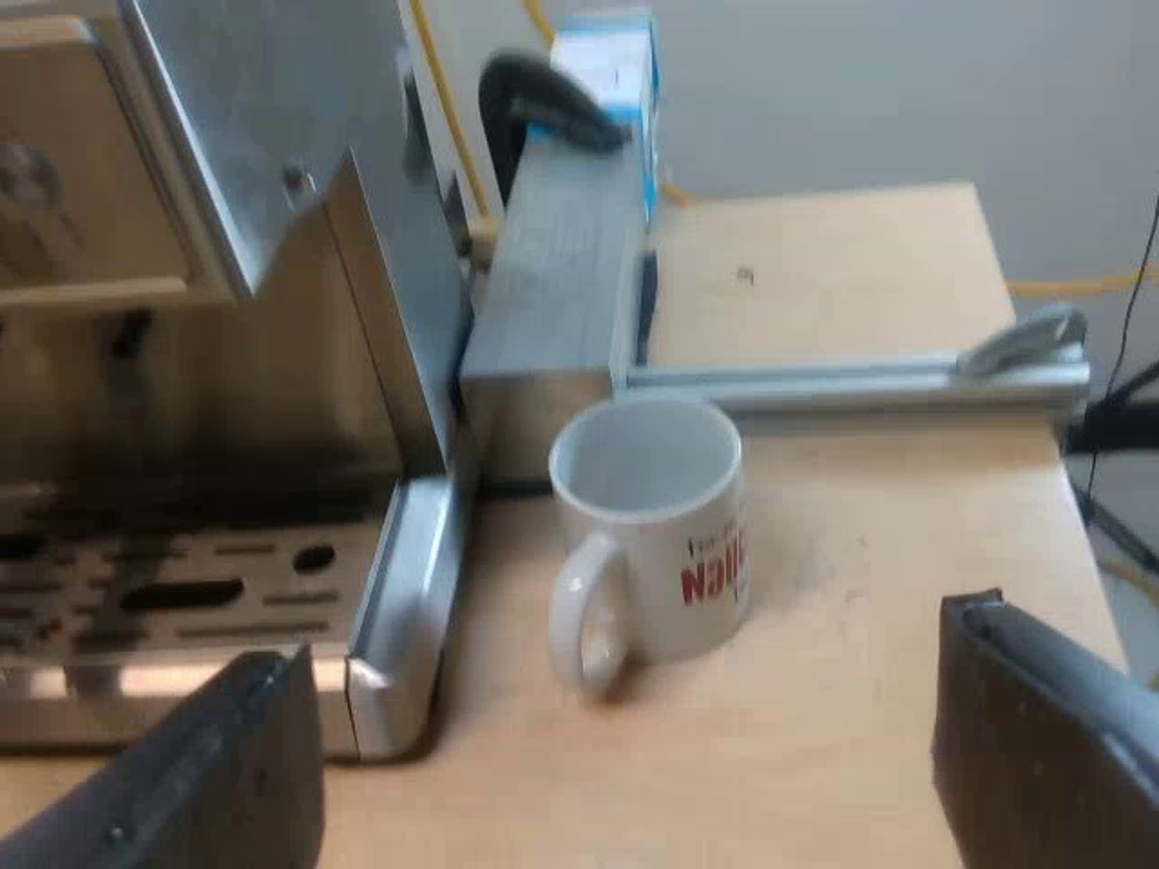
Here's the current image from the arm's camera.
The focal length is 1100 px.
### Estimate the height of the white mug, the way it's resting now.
9.3 cm.

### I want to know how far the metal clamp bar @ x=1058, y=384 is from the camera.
57.4 cm.

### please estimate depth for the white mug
52.0 cm.

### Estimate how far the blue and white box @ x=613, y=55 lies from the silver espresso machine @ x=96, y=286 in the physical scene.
62.1 cm.

